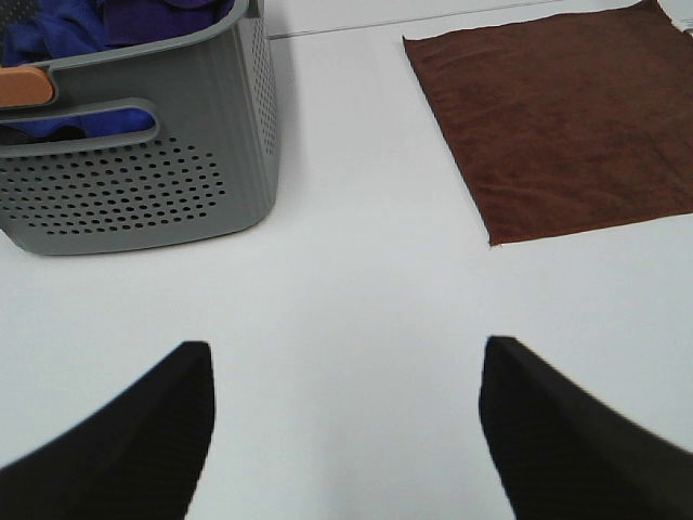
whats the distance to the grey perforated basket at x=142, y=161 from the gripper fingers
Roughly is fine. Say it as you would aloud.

thirty-one centimetres

